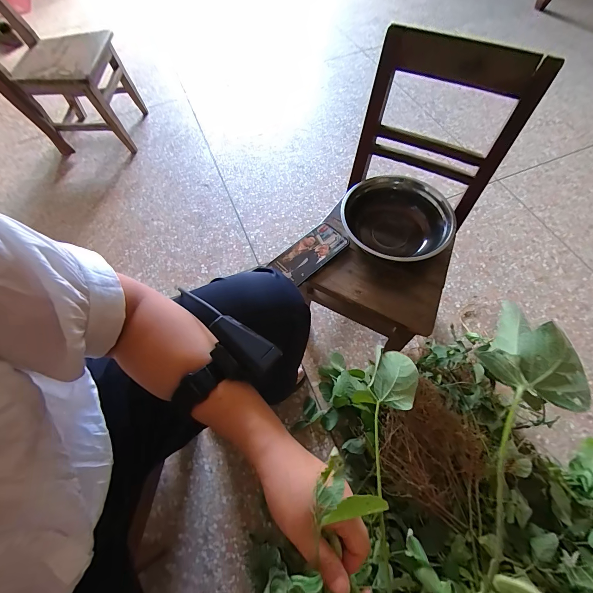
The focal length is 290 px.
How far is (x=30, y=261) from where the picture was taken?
0.651ft

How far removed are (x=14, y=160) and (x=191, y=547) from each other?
142.2 centimetres

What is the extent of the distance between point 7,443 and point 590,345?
1087mm

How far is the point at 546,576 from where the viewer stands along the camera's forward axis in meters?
0.466

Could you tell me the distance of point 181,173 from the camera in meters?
1.039

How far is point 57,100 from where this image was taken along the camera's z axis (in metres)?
1.125

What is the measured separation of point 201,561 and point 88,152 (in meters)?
1.304

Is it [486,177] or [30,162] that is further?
[30,162]

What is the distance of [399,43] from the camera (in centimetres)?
42.8

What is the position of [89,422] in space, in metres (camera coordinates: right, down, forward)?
(-0.227, 0.138, 0.318)

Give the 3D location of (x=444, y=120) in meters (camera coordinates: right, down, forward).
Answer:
(0.569, -0.674, 1.115)

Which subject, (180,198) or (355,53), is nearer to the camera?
(180,198)

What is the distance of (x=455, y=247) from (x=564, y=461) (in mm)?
567

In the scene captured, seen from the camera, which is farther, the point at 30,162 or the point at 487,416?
the point at 30,162

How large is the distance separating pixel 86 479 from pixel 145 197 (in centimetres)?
94.5

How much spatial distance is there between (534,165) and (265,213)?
93.3cm

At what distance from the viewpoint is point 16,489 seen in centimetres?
20.6

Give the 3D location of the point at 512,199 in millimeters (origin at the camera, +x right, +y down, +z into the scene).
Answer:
(702, -317, 945)

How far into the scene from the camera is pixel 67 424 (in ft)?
0.989

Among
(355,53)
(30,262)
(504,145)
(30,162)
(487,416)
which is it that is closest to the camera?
(30,262)

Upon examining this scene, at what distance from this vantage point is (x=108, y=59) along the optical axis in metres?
0.994

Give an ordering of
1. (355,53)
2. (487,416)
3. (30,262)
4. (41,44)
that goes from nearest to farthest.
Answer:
(30,262), (487,416), (41,44), (355,53)

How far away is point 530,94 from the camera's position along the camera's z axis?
40.9 centimetres
